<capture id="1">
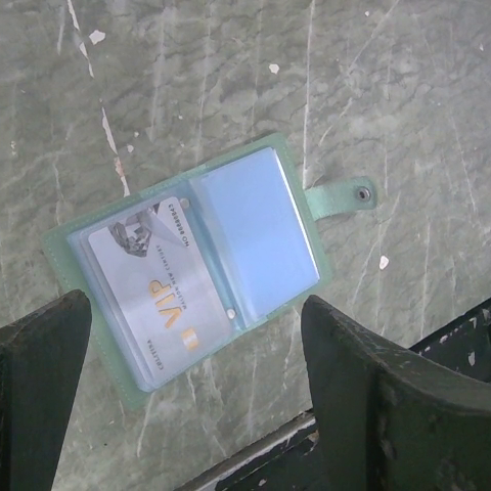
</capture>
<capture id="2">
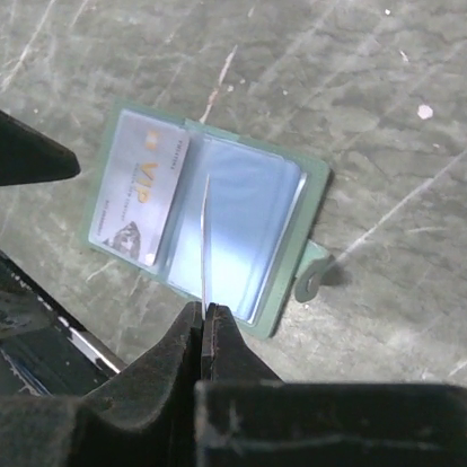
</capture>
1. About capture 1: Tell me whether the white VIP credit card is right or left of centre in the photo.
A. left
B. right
A. left
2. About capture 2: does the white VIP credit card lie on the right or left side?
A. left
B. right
A. left
